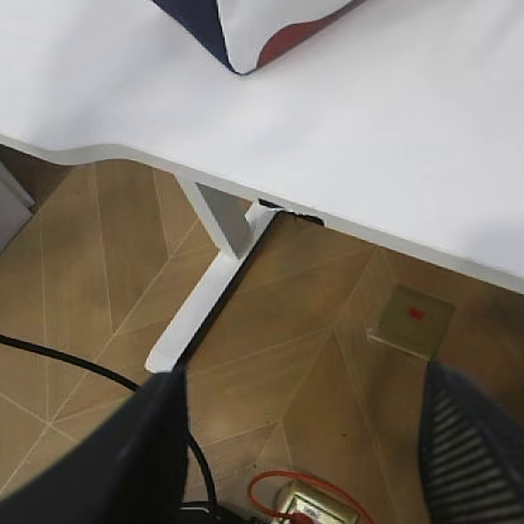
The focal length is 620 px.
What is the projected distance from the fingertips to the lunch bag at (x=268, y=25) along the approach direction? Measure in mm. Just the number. 358
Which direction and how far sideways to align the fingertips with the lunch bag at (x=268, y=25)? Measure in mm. left by 15
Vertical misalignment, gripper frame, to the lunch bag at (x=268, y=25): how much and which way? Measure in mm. up by 55
